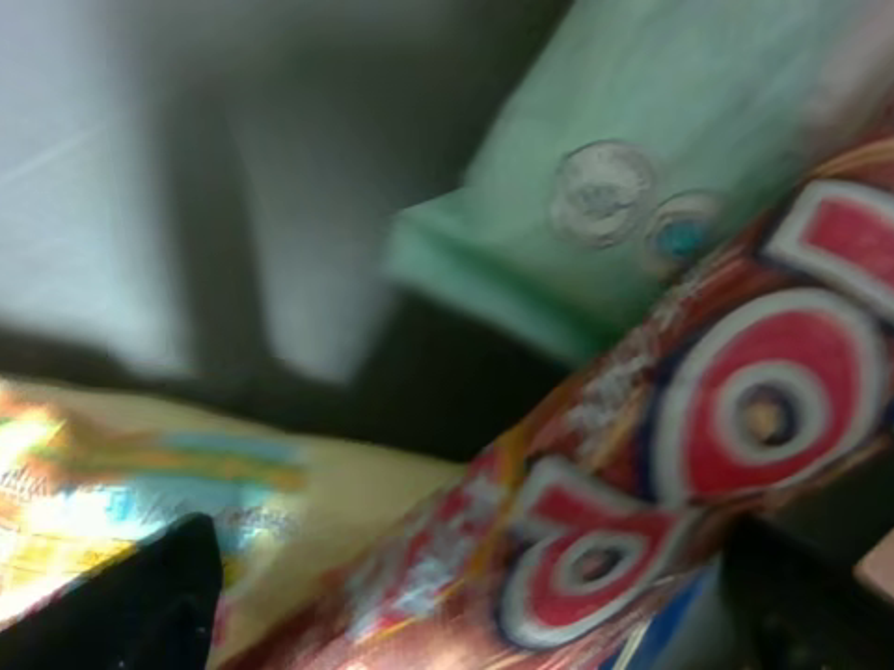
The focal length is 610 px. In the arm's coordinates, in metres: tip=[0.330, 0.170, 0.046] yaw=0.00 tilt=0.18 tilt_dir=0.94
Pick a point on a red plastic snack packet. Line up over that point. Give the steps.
Red plastic snack packet: at (870, 306)
Where the gripper would land: (461, 549)
Error right in the image ≈ 0.046 m
Error up in the image ≈ 0.044 m
Image right, in the arm's axes = (cos(yaw), sin(yaw)) = (cos(0.00), sin(0.00)) = (1.000, 0.000)
Image up, in the arm's axes = (-sin(yaw), cos(yaw)) = (0.000, 1.000)
Move = error right × image right + error up × image up = 0.046 × (1.000, 0.000) + 0.044 × (0.000, 1.000) = (0.046, 0.044) m
New position = tip + move = (0.330, 0.170) + (0.046, 0.044) = (0.376, 0.214) m
Length of the move = √(0.046² + 0.044²) = 0.064 m
Already lined up (within 0.02 m)? 0.064 ≥ 0.02, so no
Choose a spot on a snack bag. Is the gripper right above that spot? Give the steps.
Snack bag: at (27, 494)
Where the gripper would land: (461, 549)
Error right in the image ≈ -0.068 m
Error up in the image ≈ 0.008 m
Image right, in the arm's axes = (cos(yaw), sin(yaw)) = (cos(0.00), sin(0.00)) = (1.000, 0.000)
Image up, in the arm's axes = (-sin(yaw), cos(yaw)) = (0.000, 1.000)
Move = error right × image right + error up × image up = -0.068 × (1.000, 0.000) + 0.008 × (0.000, 1.000) = (-0.068, 0.008) m
New position = tip + move = (0.330, 0.170) + (-0.068, 0.008) = (0.262, 0.178) m
Length of the move = √((-0.068)² + 0.008²) = 0.068 m
Lined up (within 0.02 m)? 0.068 ≥ 0.02, so no
